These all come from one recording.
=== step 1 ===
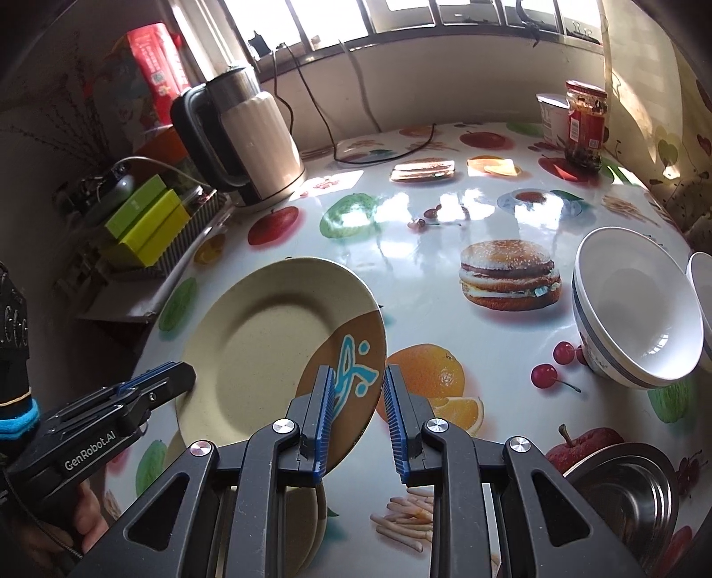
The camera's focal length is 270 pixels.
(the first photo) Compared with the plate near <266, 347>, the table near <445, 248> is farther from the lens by 92 mm.
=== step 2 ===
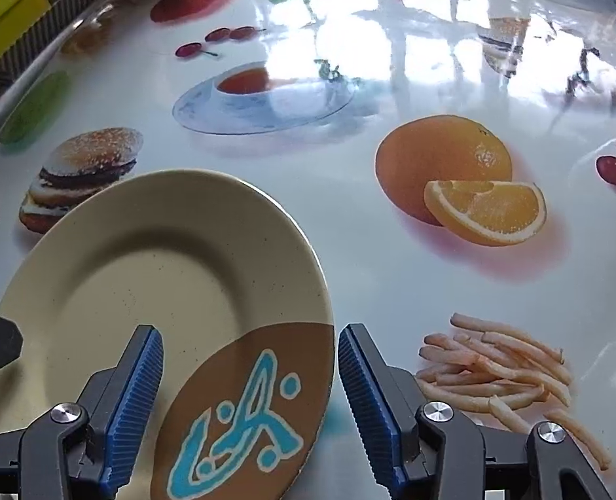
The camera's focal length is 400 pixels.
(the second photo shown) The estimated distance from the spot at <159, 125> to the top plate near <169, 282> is 127 mm.
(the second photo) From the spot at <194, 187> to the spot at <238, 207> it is 22 mm.
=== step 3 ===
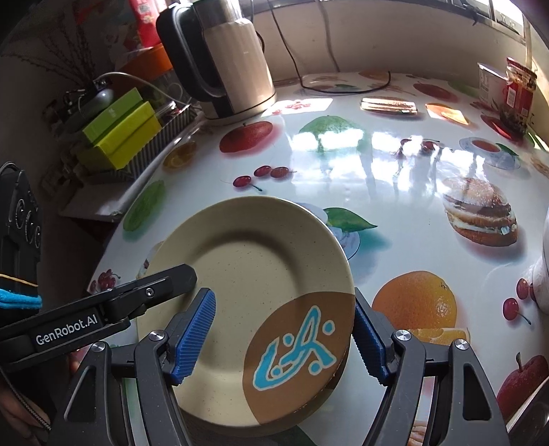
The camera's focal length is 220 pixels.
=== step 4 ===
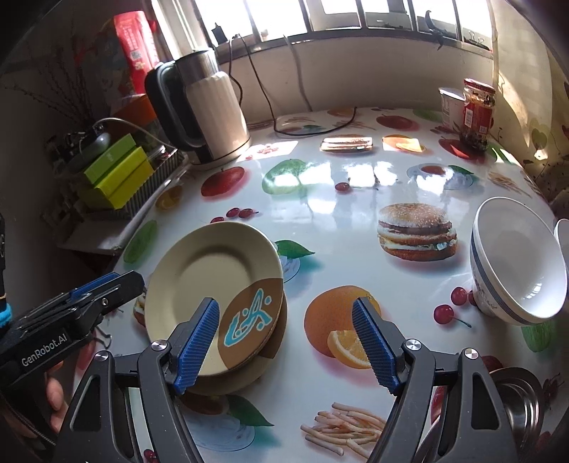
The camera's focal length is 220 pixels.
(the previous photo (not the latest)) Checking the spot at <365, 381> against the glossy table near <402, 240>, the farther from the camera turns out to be the glossy table near <402, 240>.
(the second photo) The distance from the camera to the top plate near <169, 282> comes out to 141 mm.
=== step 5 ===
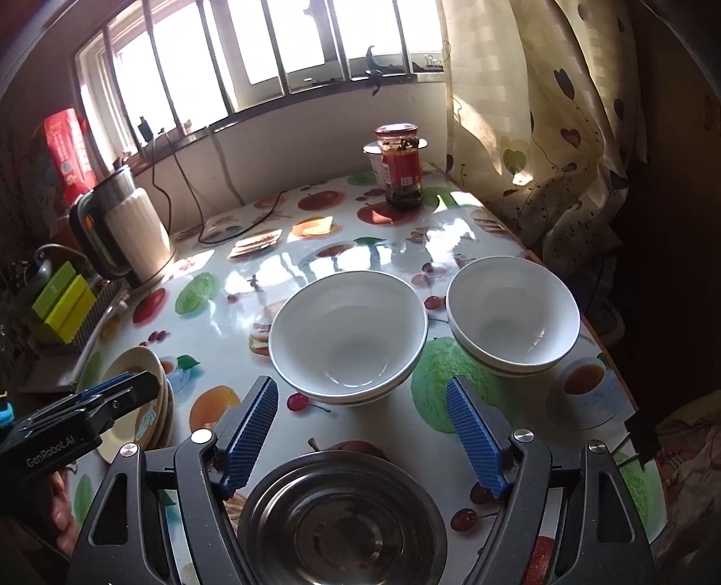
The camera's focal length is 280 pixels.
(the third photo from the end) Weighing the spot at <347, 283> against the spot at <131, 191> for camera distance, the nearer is the spot at <347, 283>.
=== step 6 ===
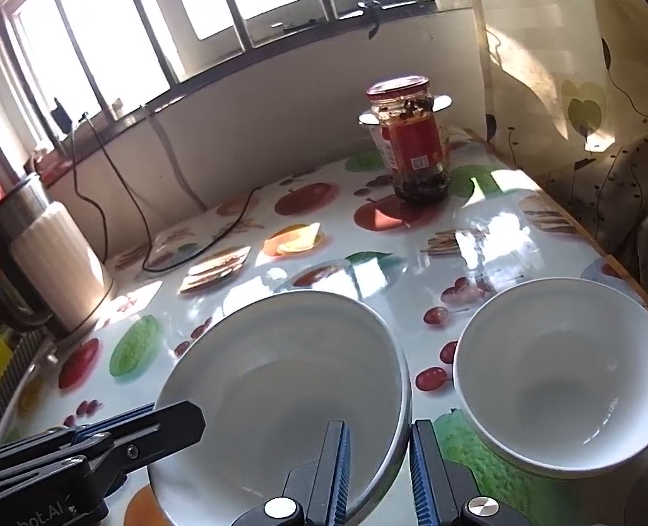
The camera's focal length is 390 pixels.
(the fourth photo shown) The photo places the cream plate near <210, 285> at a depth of 194 mm.
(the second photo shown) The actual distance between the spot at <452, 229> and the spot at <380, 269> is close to 34 mm.
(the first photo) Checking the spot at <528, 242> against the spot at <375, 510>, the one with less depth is the spot at <375, 510>.
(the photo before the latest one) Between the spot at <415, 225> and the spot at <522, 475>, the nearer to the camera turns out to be the spot at <522, 475>.
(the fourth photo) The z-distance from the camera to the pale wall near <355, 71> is 412 mm.
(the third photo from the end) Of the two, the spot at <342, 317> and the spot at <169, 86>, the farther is the spot at <169, 86>.
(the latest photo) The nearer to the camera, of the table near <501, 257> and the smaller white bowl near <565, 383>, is the smaller white bowl.
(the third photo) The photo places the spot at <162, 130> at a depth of 376 mm.
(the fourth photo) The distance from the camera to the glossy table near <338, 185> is 277 mm.
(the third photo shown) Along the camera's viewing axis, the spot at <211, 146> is 312 mm out.
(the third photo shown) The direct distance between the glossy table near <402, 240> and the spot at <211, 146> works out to 286 mm.
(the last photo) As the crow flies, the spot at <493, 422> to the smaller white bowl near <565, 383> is 51 mm.
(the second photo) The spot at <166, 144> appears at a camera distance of 214 mm.
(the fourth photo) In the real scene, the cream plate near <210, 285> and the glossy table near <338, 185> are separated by 200 mm, point to point.
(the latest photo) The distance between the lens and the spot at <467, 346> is 177 mm.
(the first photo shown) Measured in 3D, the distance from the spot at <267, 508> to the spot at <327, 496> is 132 mm.
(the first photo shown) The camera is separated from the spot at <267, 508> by 45 mm.
